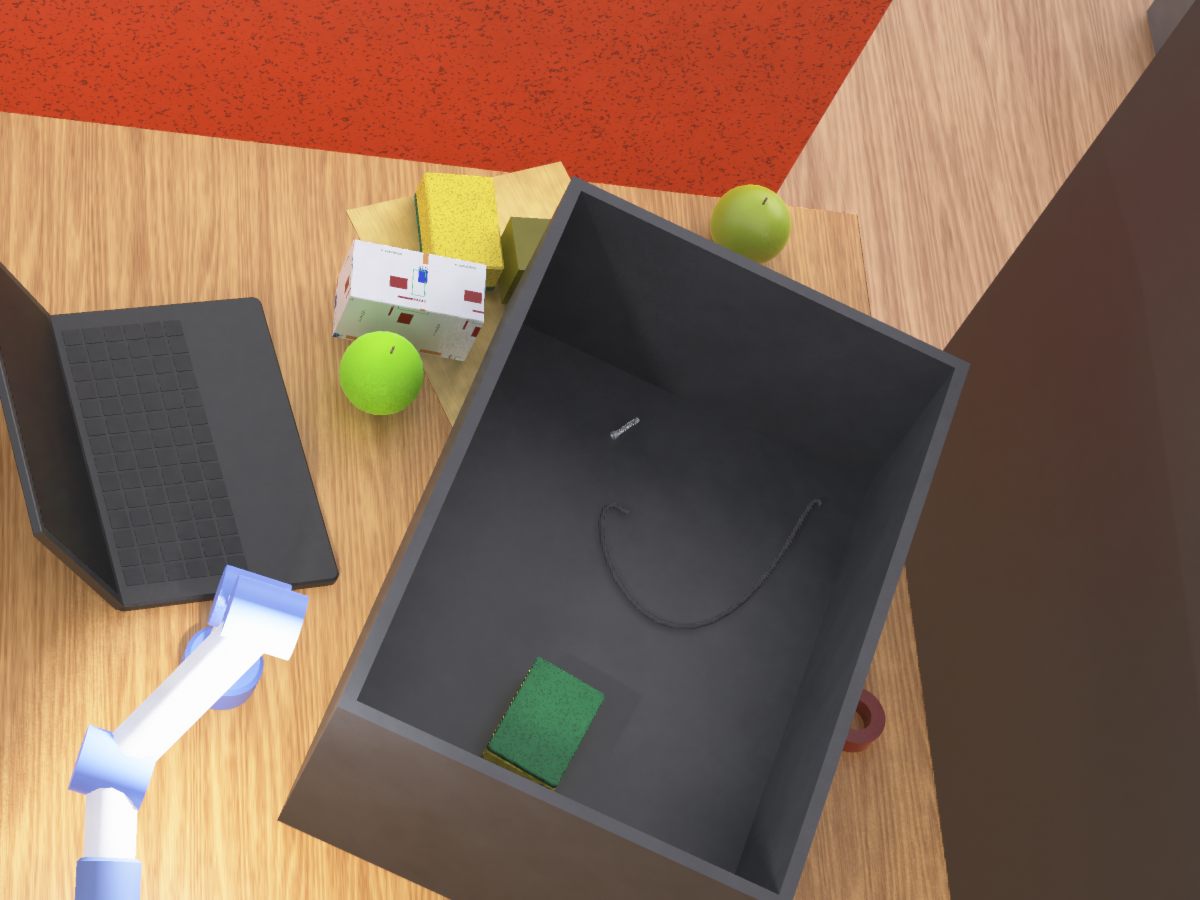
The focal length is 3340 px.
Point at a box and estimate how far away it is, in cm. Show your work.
Position in the image: (410, 298)
Edge pixels: (336, 286), (483, 314)
Apparent size = sqrt((483 - 336)^2 + (314 - 286)^2) = 150 px
Real size ≈ 13.8 cm
Distance = focal length * real size / apparent size = 3340 * 13.8 / 150 = 307.3 cm
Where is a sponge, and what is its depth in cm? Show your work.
Position in the image: (544, 724)
Edge pixels: (509, 706), (578, 745)
Apparent size = sqrt((578 - 509)^2 + (745 - 706)^2) = 79 px
Real size ≈ 6.9 cm
Distance = focal length * real size / apparent size = 3340 * 6.9 / 79 = 291.7 cm
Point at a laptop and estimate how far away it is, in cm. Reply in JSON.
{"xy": [158, 447], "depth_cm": 297.9}
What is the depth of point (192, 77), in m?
3.397
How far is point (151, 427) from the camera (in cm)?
298.7
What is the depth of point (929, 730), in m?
3.581
